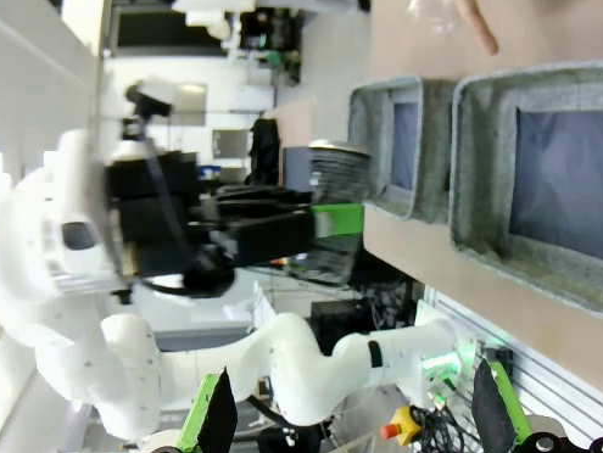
**Question:** How much greater is the camera distance to the point at <225, 34> than to the point at <467, 167>? Roughly is fine.
**Answer:** 473 cm

**Question:** How much greater is the camera distance to the point at <140, 39> than to the point at <543, 172>? Roughly is fine.
**Answer:** 514 cm

**Question:** How much greater is the camera distance to the point at <23, 110> than to the point at <171, 180>? Roughly is fine.
**Answer:** 267 cm

**Question:** What distance separates the point at <272, 233> from the camera? Roughly is fine.
**Answer:** 29 cm

